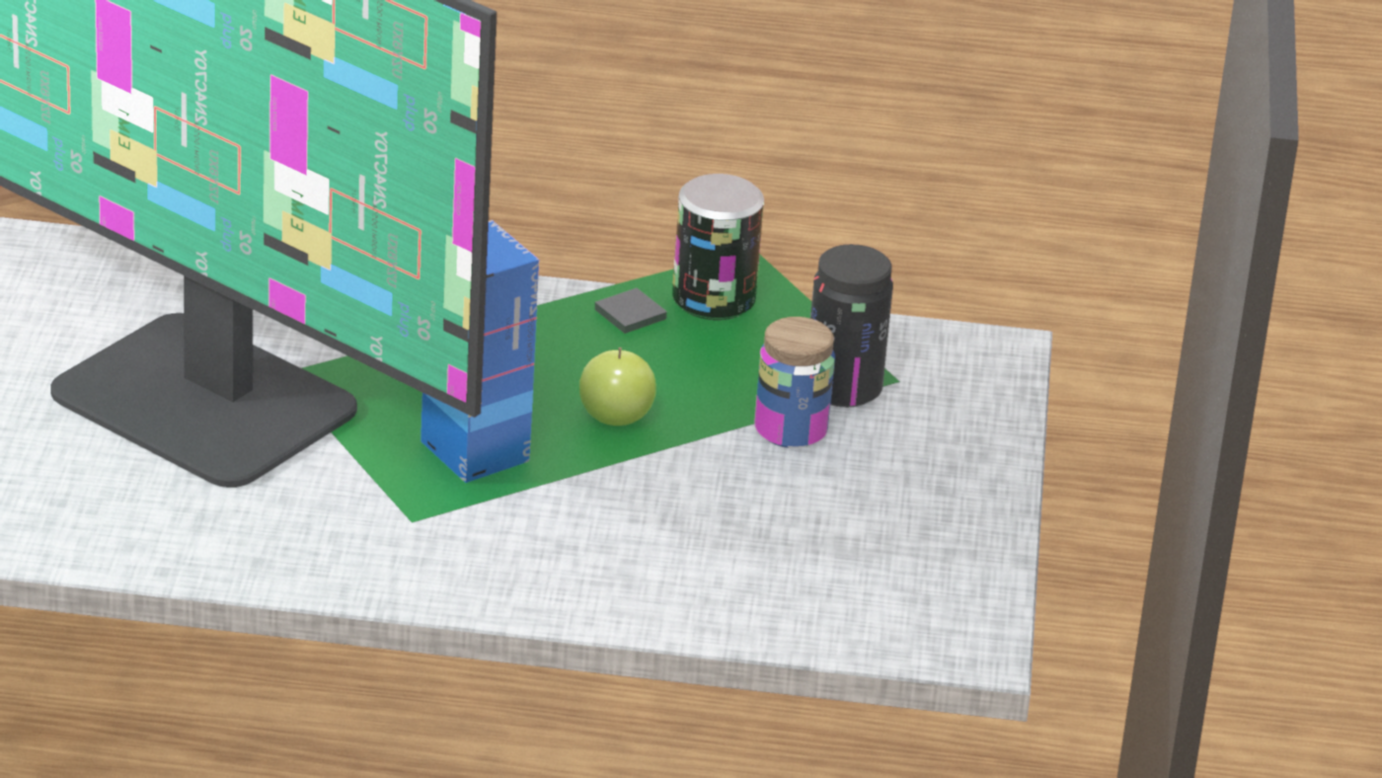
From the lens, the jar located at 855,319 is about 3.51 m away.
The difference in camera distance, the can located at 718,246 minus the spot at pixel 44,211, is -1.82 m.
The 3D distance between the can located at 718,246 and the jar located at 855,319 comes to 0.17 m.
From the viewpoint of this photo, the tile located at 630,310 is 3.66 m away.
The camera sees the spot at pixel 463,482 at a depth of 3.44 m.
